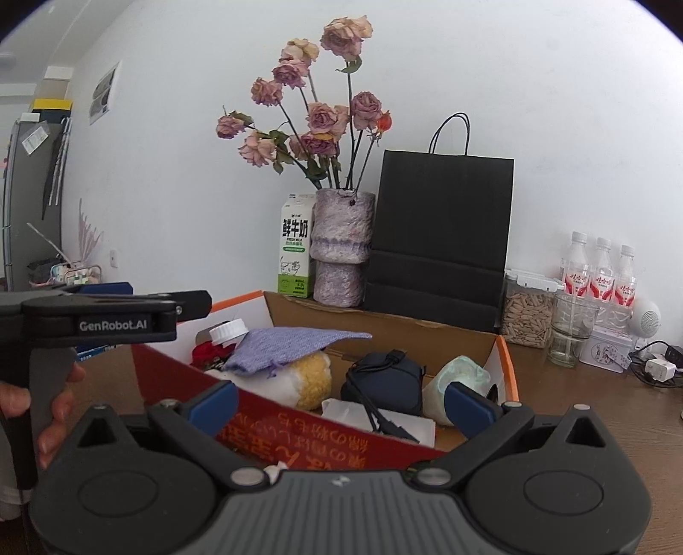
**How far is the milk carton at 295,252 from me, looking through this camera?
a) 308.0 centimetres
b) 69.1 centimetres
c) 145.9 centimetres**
b)

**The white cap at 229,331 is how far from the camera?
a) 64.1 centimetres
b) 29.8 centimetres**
b)

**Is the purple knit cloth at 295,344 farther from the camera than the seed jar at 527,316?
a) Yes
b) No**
b)

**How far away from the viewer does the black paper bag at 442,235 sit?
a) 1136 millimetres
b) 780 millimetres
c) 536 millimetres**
c)

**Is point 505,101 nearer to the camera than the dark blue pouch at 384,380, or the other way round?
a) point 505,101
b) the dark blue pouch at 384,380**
b)

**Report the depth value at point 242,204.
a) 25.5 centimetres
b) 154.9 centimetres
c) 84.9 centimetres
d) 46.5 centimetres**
c)

